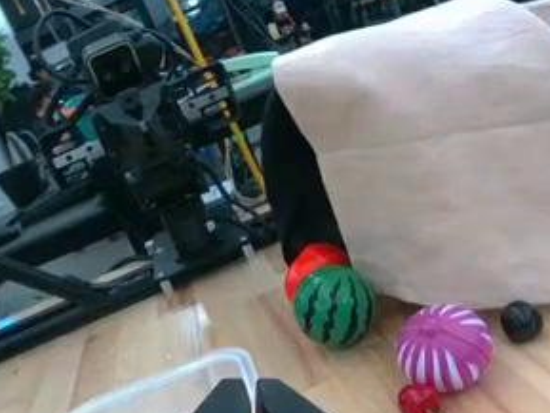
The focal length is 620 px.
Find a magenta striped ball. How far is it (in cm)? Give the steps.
Location: (444, 347)
Edges: (398, 349), (491, 349)
Size in the image = 491 − 398 = 93 px
Actual size ≈ 5.3 cm
Depth = focal length × actual size / size in the image = 620 × 5.3 / 93 = 35.3 cm
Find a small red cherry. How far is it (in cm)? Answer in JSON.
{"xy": [415, 402], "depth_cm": 36.0}
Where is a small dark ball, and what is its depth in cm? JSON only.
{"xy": [520, 322], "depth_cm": 38.9}
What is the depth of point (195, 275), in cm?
75.6
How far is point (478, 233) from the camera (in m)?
0.40
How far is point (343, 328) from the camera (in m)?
0.45
